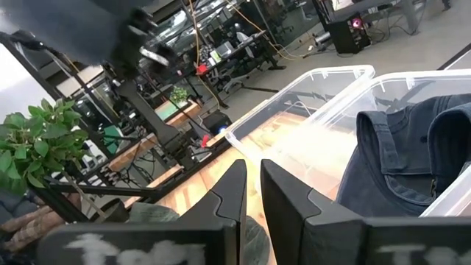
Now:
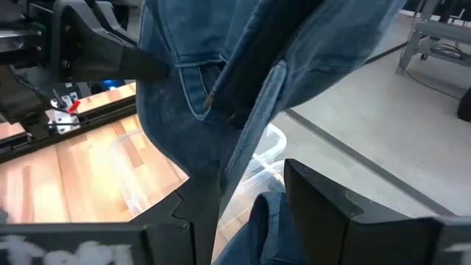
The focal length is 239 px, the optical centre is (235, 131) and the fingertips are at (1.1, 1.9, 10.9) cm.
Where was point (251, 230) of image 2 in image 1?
[363, 149]
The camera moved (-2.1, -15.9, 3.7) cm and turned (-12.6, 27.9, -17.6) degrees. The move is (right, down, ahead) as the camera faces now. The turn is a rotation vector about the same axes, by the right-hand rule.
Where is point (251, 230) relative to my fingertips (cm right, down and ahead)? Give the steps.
In image 1: (363, 149)
Lens distortion: small
Corrected for the turn = (363, 149) rotated by (12.6, -27.9, 17.6) degrees = (235, 114)
Disparity in y = 114 - 230 = -116 px
Pixels from centre = 114 - 131 = -17 px
Depth = (focal length * move down - pixels from centre * move ahead) / disparity = (239 * (-15.9) - (-17) * 3.7) / (-116) = (-3800.1 - (-62.9)) / (-116) = -3737.2 / (-116) = 32.2 cm
Right of the camera = (x - centre x) * depth / focal length = (251 - 235) * 32.2 / 239 = 2.2 cm
Down from the camera = (y - centre y) * depth / focal length = (230 - 131) * 32.2 / 239 = 13.3 cm
Offset = (right, down, depth) - fingertips = (2.2, 13.3, 32.2) - (1.1, 1.9, 10.9) = (1.1, 11.4, 21.3) cm
Between the fingers? no
